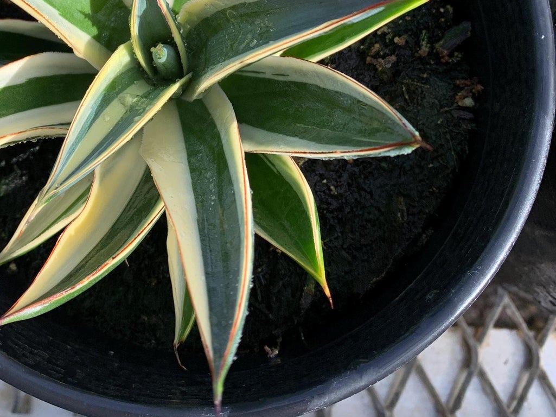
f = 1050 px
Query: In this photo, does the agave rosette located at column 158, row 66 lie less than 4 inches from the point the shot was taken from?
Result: nope
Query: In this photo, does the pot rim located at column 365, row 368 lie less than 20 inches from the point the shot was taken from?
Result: yep
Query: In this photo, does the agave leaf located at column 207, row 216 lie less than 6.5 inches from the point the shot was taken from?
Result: nope
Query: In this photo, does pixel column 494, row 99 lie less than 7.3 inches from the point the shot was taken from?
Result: nope
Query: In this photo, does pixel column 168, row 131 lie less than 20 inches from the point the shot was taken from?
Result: yep
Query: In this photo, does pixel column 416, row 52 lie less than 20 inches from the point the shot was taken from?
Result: yep
